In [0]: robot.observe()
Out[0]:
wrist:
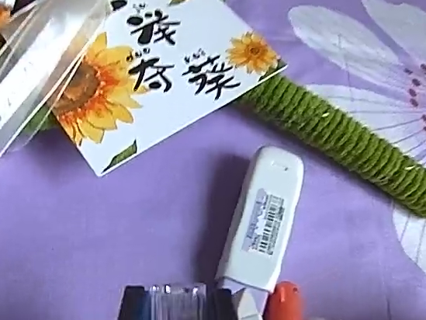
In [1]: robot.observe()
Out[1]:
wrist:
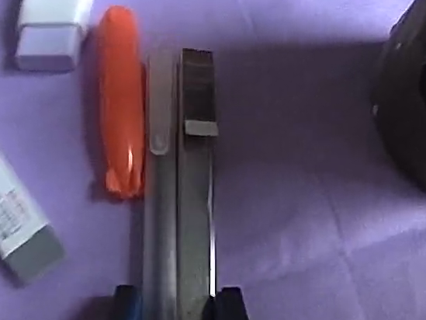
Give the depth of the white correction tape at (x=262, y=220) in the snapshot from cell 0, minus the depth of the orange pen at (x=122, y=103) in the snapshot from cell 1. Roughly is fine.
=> 56 mm
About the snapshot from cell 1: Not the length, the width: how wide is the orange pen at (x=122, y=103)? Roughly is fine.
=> 15 mm
